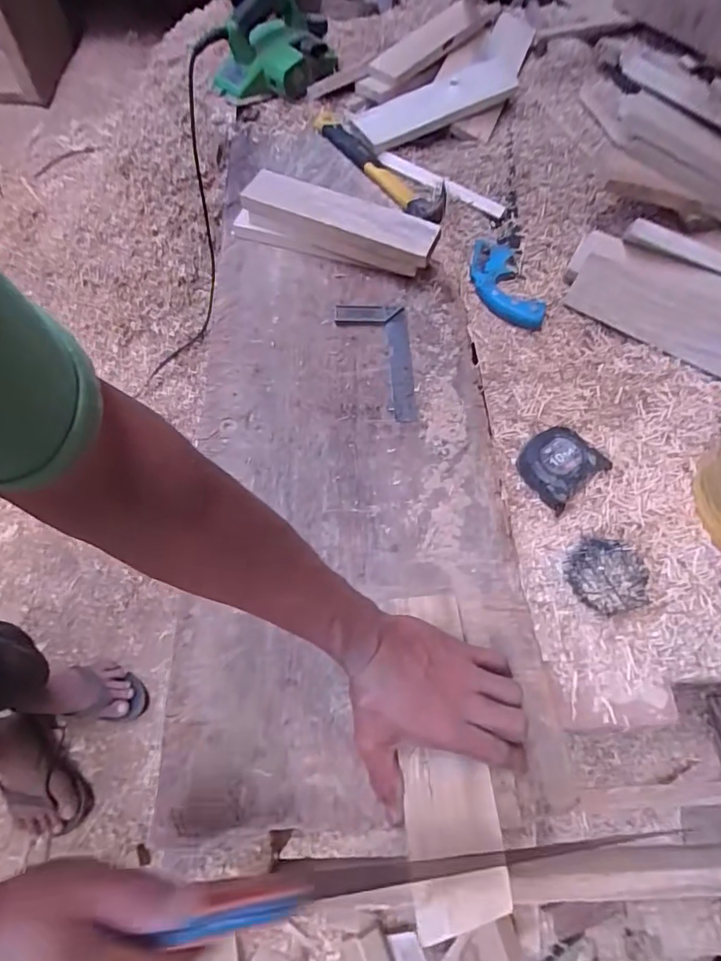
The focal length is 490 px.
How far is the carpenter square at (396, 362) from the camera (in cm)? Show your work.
Endpoints: (384, 305), (399, 422)
True size ≈ 15.3 cm
Size in the image = √((399 − 384)² + (422 − 305)²) = 118 px
Depth = focal length × true size ÷ size in the image = 490 × 15.3 ÷ 118 = 63.5 cm
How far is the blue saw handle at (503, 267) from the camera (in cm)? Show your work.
Endpoints: (480, 238), (526, 330)
True size ≈ 14.9 cm
Size in the image = √((526 − 480)² + (330 − 238)²) = 103 px
Depth = focal length × true size ÷ size in the image = 490 × 14.9 ÷ 103 = 70.9 cm
